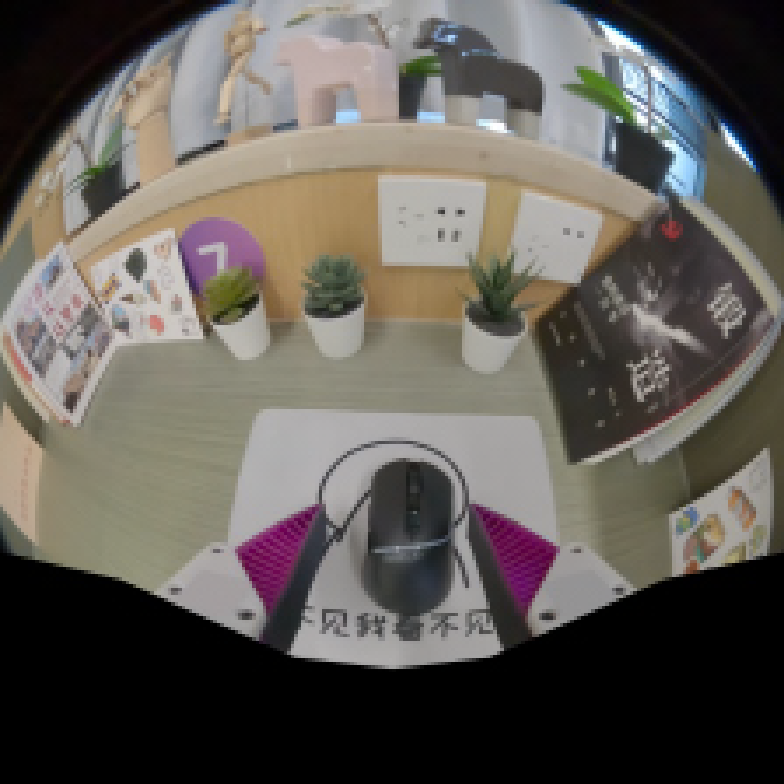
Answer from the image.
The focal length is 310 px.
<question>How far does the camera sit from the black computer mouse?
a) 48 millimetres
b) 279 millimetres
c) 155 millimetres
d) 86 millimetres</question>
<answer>c</answer>
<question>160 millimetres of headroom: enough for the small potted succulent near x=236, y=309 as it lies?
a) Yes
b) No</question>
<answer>a</answer>
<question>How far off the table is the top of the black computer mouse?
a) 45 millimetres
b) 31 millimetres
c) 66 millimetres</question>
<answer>a</answer>
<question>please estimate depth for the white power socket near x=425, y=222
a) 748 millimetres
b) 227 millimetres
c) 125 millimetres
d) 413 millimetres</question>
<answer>b</answer>
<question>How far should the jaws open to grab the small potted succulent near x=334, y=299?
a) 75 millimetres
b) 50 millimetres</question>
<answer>b</answer>
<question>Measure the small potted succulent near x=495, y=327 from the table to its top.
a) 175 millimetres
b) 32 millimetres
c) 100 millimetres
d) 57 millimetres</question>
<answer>c</answer>
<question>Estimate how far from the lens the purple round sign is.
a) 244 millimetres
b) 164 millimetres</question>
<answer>a</answer>
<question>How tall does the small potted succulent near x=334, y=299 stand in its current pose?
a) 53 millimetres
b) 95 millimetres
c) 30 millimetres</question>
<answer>b</answer>
